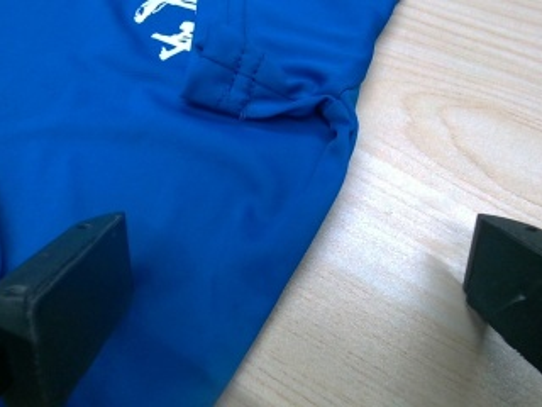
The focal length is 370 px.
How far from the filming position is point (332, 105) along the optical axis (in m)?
0.100

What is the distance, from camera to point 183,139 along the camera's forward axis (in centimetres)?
10.1

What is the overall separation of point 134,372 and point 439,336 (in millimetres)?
73

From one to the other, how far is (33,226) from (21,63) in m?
0.069

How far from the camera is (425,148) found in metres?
0.119

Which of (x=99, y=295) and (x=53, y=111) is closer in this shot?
(x=99, y=295)

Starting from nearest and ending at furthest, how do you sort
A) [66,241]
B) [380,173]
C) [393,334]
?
1. [66,241]
2. [393,334]
3. [380,173]

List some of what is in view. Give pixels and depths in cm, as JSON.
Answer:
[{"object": "shirt", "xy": [158, 170], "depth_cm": 9.7}]

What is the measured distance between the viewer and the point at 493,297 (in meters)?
0.077

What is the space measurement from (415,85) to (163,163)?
92mm

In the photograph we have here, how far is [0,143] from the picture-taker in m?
0.104

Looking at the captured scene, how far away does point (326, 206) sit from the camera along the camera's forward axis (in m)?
0.094

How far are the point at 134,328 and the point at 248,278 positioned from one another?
0.088 feet

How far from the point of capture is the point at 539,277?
0.219ft

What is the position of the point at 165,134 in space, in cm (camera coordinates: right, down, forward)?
(-3.0, -1.9, 10.2)

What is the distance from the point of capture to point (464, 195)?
111 millimetres

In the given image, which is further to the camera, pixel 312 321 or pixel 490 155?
pixel 490 155

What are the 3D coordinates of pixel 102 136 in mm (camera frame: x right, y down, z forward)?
(-48, -19, 103)
